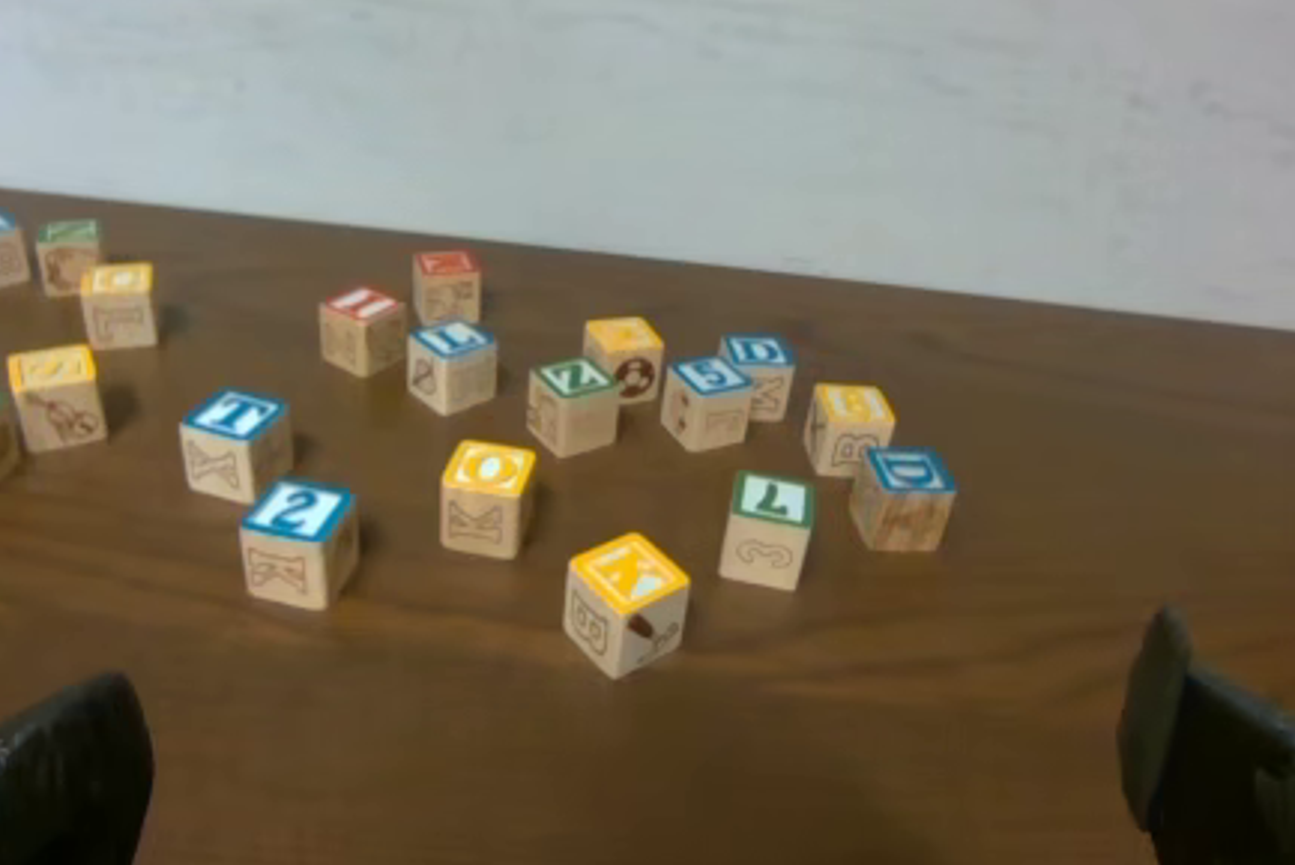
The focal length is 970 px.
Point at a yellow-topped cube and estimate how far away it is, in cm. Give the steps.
Pixel: (626, 588)
Edges: (577, 555), (671, 649)
Size in the image = sqrt((671 - 577)**2 + (649 - 555)**2) = 133 px
Actual size ~ 4.4 cm
Depth = focal length * actual size / size in the image = 970 * 4.4 / 133 = 32.1 cm
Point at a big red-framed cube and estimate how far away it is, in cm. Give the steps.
Pixel: (360, 318)
Edges: (363, 288), (363, 375)
Size in the image = 375 - 288 = 87 px
Actual size ~ 4.2 cm
Depth = focal length * actual size / size in the image = 970 * 4.2 / 87 = 46.8 cm
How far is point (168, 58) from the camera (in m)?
0.57
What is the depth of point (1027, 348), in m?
0.56
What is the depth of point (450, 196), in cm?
60.5
